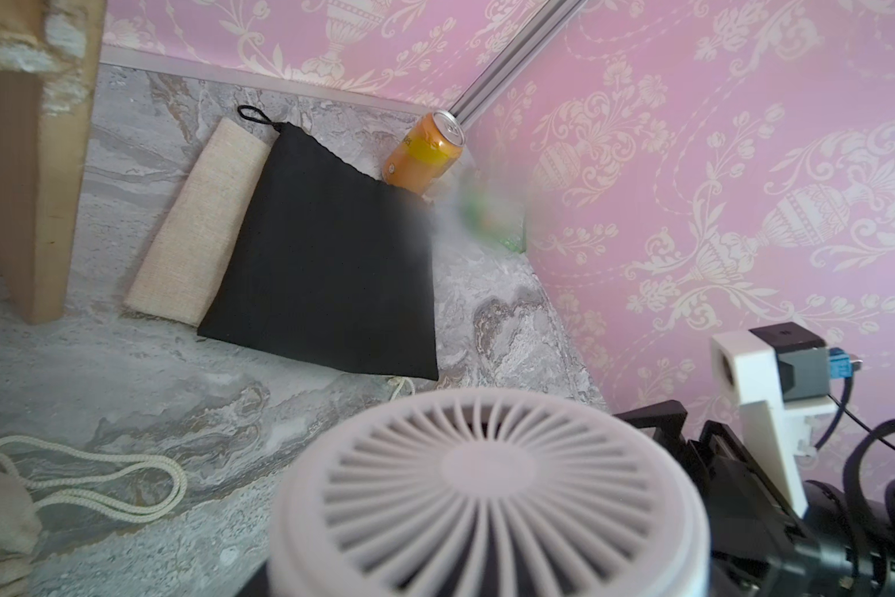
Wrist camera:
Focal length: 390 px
The fingertips would draw level with the black cloth pouch at (323, 295) after a forward move of 267 millimetres.
Distance from the claw tips to the beige pouch at (181, 271) is estimated at 326 millimetres.
For a straight-on approach to the orange can, shift the end effector 68 millimetres to the left and 13 millimetres up.
